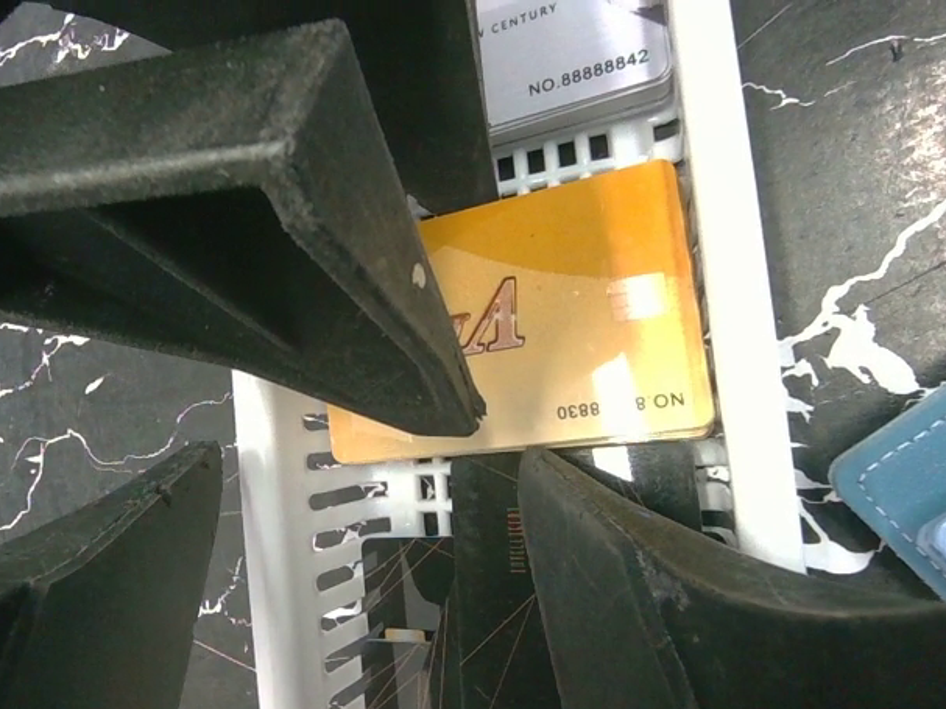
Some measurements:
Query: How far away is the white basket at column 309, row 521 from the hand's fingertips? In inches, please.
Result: About 0.9in.
